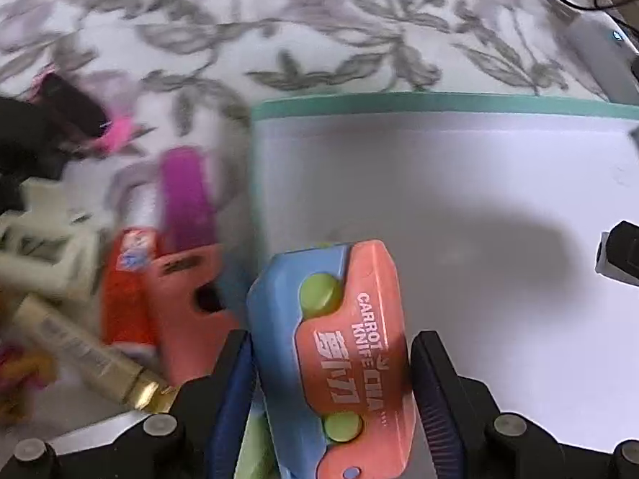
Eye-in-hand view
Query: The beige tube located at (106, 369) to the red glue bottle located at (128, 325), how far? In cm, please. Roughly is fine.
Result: Somewhere around 2 cm.
